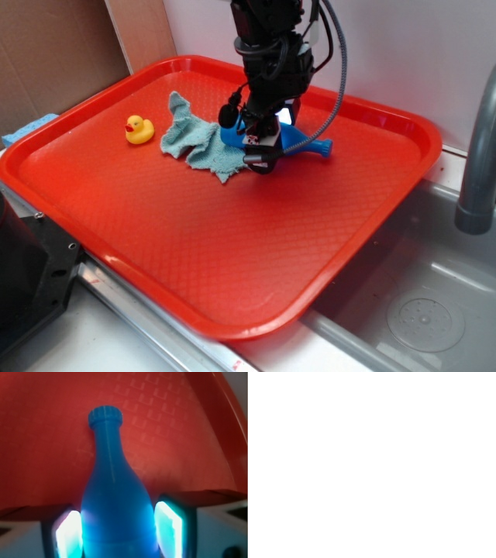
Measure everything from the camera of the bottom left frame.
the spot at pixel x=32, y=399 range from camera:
2.9 in.
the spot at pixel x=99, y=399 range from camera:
3.0 in.
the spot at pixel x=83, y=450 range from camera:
2.9 in.
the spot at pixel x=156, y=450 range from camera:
3.1 in.
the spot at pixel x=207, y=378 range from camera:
3.1 in.
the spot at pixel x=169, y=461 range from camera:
3.2 in.
